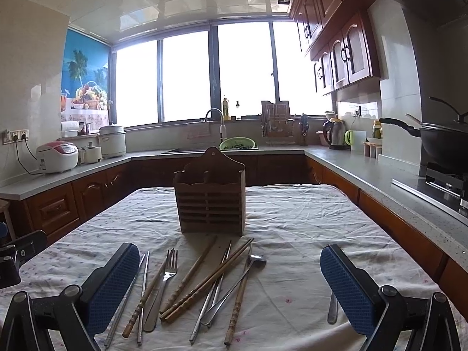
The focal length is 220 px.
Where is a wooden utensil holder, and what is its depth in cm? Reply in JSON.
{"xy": [211, 183], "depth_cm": 44.5}
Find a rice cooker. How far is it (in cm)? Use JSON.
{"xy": [111, 136], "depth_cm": 175.2}
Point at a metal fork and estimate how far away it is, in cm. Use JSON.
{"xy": [152, 317], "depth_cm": 23.0}
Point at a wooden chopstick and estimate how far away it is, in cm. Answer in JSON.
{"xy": [185, 303], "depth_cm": 25.5}
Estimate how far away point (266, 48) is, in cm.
208.1
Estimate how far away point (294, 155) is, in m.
1.556
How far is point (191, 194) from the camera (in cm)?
45.6
